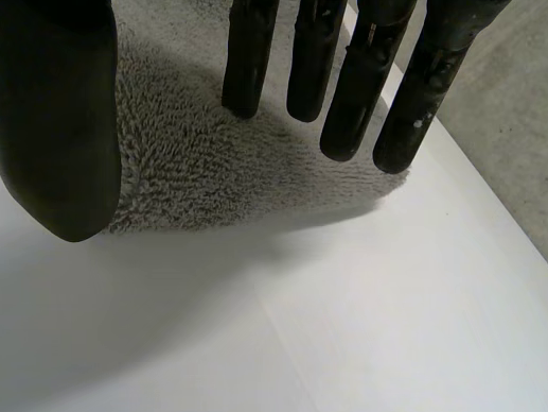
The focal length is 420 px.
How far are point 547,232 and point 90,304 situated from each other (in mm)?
608

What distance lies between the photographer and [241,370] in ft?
0.603

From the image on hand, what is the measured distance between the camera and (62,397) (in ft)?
0.450

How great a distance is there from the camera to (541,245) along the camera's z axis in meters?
0.585

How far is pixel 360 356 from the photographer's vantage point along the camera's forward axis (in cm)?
23.4

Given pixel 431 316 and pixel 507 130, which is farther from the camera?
pixel 507 130

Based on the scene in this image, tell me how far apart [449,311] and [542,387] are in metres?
0.116

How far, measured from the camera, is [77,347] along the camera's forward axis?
0.149 m

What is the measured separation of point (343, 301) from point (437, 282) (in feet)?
0.398

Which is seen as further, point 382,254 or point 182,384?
point 382,254

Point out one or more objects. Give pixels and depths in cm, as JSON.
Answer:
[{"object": "table", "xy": [340, 358], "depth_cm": 22.4}]

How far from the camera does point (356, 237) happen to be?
0.956ft

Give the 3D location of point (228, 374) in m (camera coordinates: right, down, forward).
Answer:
(-0.020, 0.073, 0.179)

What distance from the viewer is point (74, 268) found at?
164mm

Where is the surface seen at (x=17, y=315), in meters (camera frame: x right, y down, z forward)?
(-0.091, 0.039, 0.143)

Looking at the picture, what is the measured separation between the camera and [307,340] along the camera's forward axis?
217mm

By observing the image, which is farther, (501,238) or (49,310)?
(501,238)
